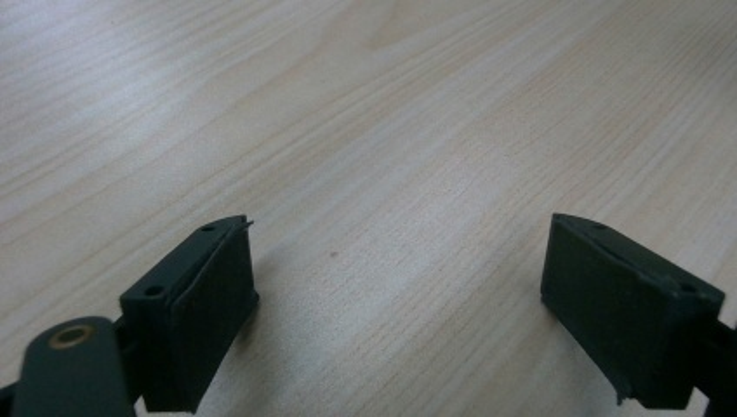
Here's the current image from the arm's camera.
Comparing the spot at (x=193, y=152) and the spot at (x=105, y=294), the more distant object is the spot at (x=193, y=152).
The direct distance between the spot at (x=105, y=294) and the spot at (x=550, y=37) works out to one hundred eighty-one millimetres.
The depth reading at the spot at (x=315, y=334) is ninety-six millimetres.
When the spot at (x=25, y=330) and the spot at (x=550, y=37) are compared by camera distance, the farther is the spot at (x=550, y=37).
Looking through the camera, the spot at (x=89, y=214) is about one hundred twelve millimetres away.
